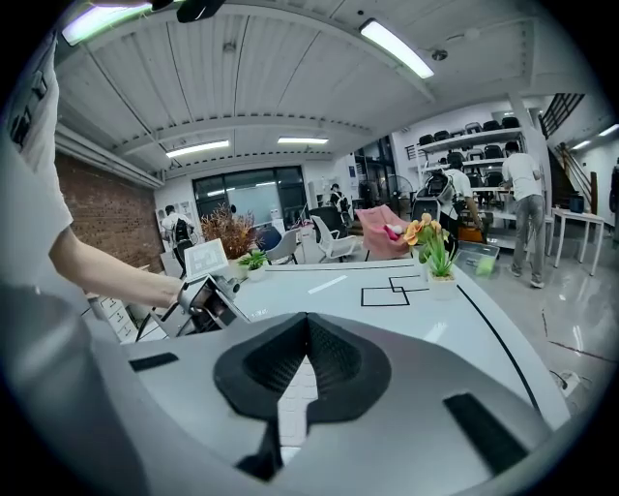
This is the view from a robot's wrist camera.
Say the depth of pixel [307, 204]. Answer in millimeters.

about 4804 millimeters

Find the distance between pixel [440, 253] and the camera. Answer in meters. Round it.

about 0.22 meters

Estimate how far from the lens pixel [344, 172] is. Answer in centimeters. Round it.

about 480 centimeters

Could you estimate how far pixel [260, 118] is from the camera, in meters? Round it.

about 2.10 meters

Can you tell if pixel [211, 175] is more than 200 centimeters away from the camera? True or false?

true

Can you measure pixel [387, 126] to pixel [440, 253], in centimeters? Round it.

about 414 centimeters

